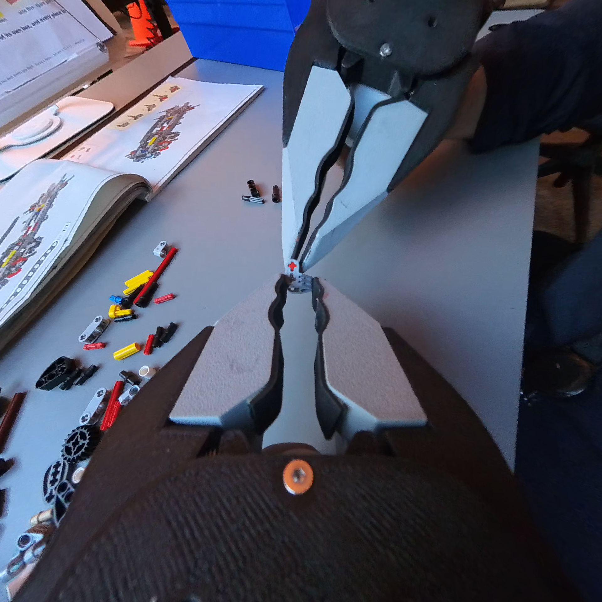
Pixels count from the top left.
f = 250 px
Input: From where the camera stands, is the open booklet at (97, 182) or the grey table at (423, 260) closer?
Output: The grey table.
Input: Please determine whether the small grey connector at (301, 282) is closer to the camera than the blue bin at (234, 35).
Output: Yes.
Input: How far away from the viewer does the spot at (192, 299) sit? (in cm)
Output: 21.2 cm.
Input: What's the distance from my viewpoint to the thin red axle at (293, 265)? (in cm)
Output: 14.1 cm.
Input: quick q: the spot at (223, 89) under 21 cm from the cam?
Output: No.
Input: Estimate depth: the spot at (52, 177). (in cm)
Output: 30.2 cm.
